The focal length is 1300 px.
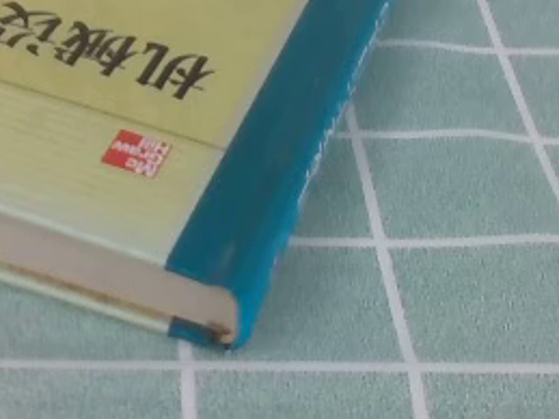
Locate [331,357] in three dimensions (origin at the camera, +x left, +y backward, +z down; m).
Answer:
(-0.011, -0.282, 0.032)

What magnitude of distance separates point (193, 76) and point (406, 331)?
7.9cm

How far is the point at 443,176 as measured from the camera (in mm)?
332

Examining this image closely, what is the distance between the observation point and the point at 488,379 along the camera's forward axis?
28.3cm

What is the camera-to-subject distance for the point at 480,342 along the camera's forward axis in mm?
290

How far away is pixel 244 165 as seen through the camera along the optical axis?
0.291 meters

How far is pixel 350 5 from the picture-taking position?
34.5 centimetres

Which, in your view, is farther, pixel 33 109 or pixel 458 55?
pixel 458 55

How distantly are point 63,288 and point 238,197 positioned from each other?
0.043m

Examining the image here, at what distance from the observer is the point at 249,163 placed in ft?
0.956

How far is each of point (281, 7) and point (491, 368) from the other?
0.111 m

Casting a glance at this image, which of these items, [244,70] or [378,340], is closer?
[378,340]

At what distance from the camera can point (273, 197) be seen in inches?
11.21

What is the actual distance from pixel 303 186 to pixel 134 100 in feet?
0.146

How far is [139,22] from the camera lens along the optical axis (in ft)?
1.066

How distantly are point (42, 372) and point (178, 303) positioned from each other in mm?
32

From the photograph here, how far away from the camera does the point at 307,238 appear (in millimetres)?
308

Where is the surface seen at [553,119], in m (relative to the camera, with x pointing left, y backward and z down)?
(-0.073, -0.356, -0.024)

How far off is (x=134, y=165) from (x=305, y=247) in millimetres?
47

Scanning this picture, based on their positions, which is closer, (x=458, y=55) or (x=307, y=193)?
(x=307, y=193)

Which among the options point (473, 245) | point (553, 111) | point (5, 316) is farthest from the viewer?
point (553, 111)

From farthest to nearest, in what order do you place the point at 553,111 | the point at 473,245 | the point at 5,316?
the point at 553,111
the point at 473,245
the point at 5,316

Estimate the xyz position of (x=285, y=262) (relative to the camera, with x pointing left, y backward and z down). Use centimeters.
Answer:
(-0.2, -30.1, 1.2)
